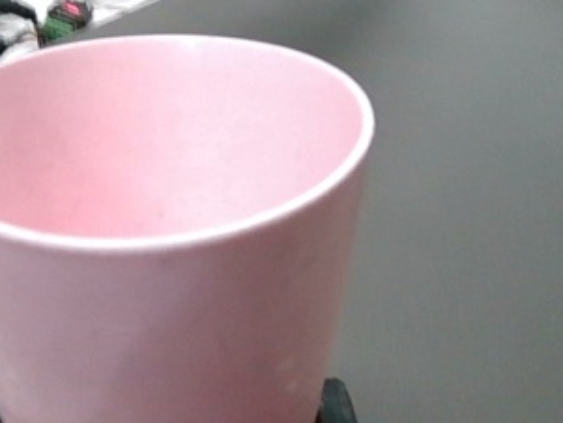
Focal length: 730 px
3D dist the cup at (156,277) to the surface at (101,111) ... 3 in
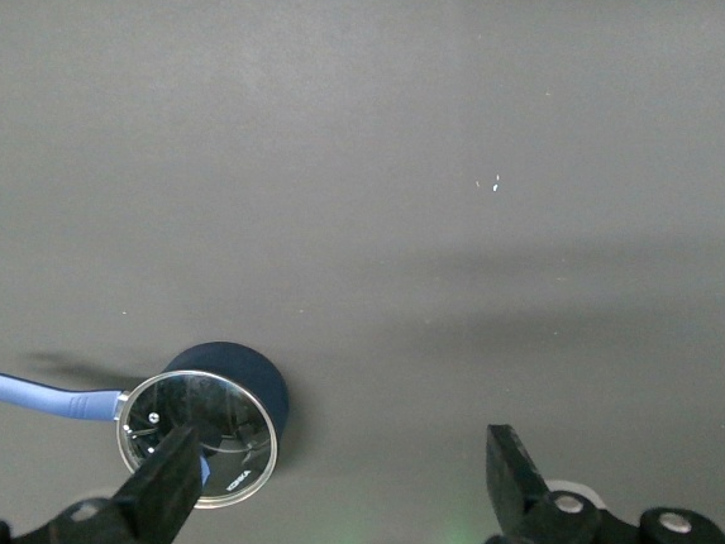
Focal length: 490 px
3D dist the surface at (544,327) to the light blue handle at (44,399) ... 21 in
